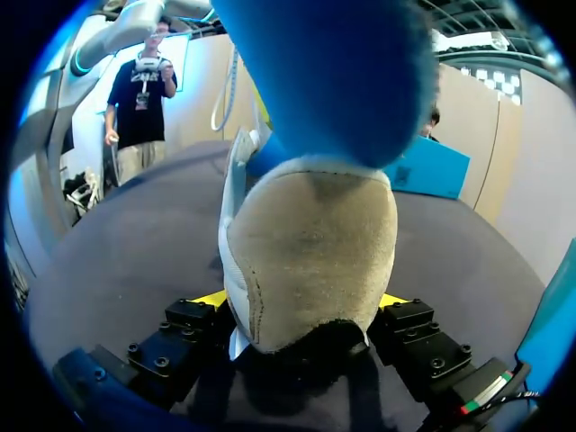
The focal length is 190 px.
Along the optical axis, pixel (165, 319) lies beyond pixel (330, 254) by 4.5 cm.
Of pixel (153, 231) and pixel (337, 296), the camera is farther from pixel (153, 231).
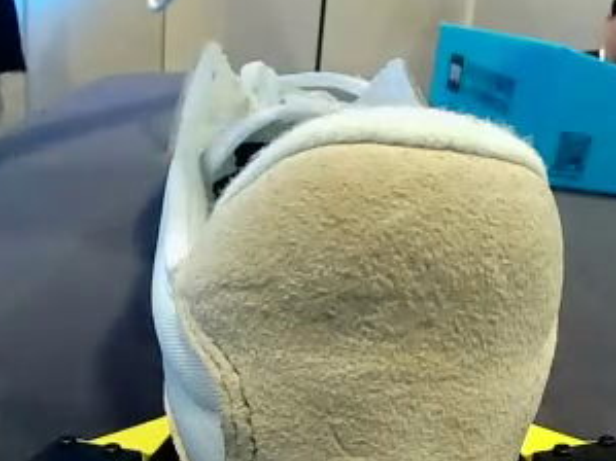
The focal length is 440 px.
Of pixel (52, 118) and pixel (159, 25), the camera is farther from pixel (159, 25).
